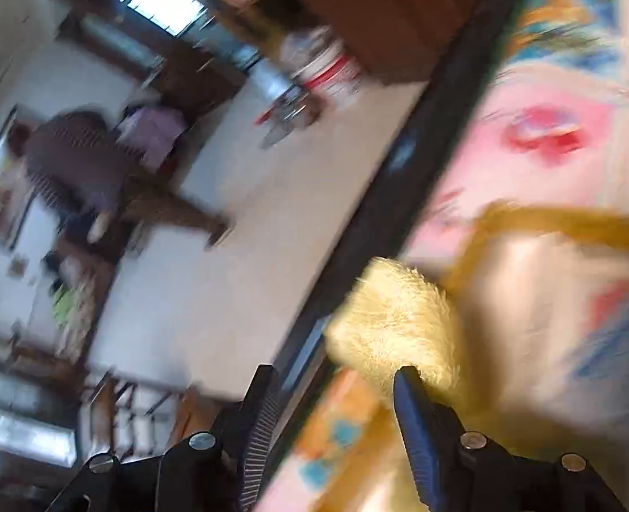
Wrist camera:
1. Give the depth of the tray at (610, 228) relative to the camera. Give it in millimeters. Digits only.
99
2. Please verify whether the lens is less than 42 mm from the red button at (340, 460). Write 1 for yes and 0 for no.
No red button in view.
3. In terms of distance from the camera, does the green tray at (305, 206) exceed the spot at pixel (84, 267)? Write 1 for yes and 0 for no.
No green tray visible.
